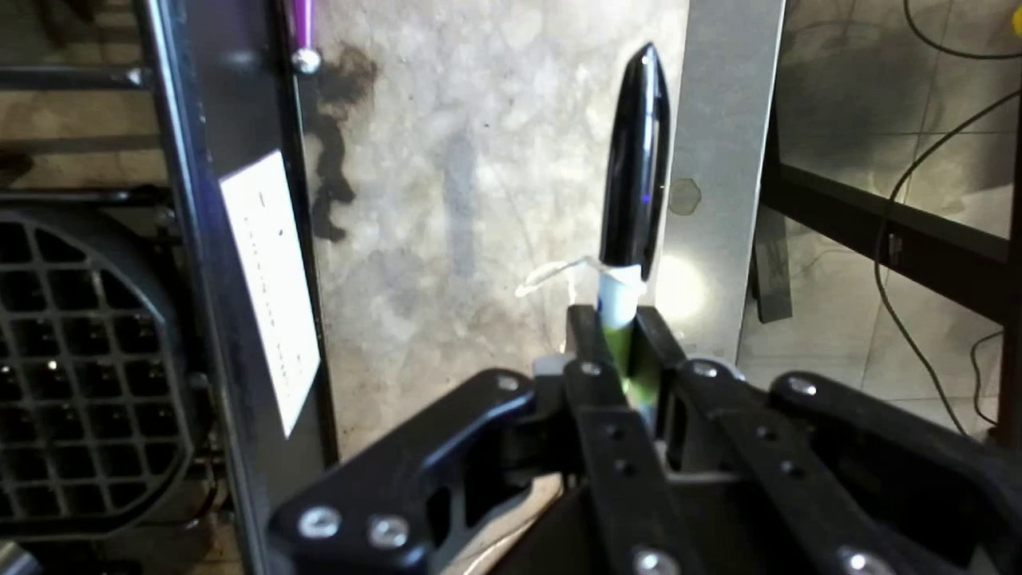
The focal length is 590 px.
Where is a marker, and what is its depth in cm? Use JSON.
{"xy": [640, 136], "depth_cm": 14.9}
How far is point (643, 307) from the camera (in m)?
0.166
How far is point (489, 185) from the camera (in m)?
0.271
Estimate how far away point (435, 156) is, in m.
0.265
